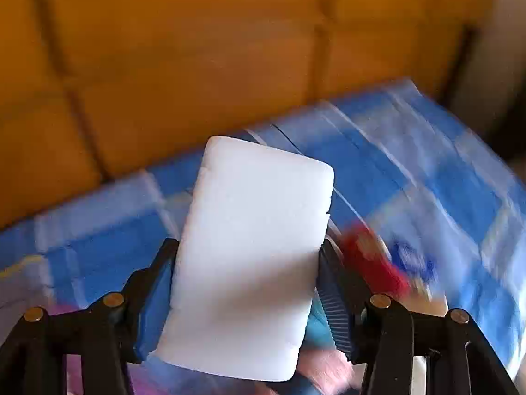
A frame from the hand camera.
How far from the camera would you say the white sponge block is in inches? Leave out the unit.
4.4
How wide is the white sponge block, for grasping purposes in inches? Leave out the unit.
2.3
